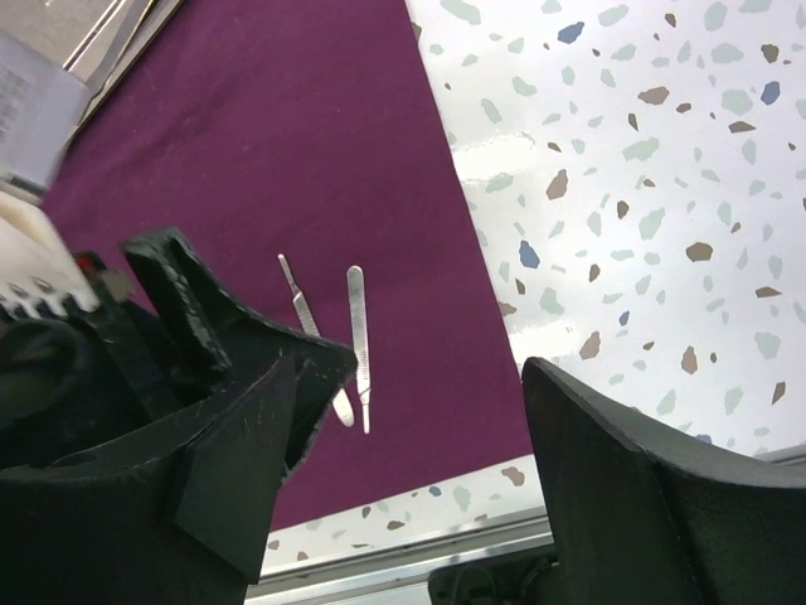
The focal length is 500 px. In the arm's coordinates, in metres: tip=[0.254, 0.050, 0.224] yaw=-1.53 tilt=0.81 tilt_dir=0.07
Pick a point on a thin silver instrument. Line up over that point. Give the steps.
Thin silver instrument: at (354, 274)
Going straight down, the gripper lands at: (420, 313)
Error right in the picture ~ -0.048 m
Error up in the picture ~ 0.029 m
Picture right, in the arm's axes = (cos(yaw), sin(yaw)) = (cos(-1.53), sin(-1.53)) = (0.041, -0.999)
Picture up, in the arm's axes = (-sin(yaw), cos(yaw)) = (0.999, 0.041)
Move = error right * picture right + error up * picture up = -0.048 * (0.041, -0.999) + 0.029 * (0.999, 0.041) = (0.027, 0.049) m
Target = tip + move = (0.254, 0.050) + (0.027, 0.049) = (0.281, 0.099) m
Distance to move = sqrt(0.027**2 + 0.049**2) = 0.056 m
Already lined up (within 0.02 m)? 0.056 >= 0.02, so no
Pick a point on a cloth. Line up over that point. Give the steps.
Cloth: at (272, 129)
Going straight down, the gripper lands at: (420, 313)
Error right in the picture ~ -0.105 m
Error up in the picture ~ 0.130 m
Picture right, in the arm's axes = (cos(yaw), sin(yaw)) = (cos(-1.53), sin(-1.53)) = (0.041, -0.999)
Picture up, in the arm's axes = (-sin(yaw), cos(yaw)) = (0.999, 0.041)
Move = error right * picture right + error up * picture up = -0.105 * (0.041, -0.999) + 0.130 * (0.999, 0.041) = (0.126, 0.110) m
Target = tip + move = (0.254, 0.050) + (0.126, 0.110) = (0.380, 0.160) m
Distance to move = sqrt(0.126**2 + 0.110**2) = 0.167 m
Already lined up (within 0.02 m)? 0.167 >= 0.02, so no
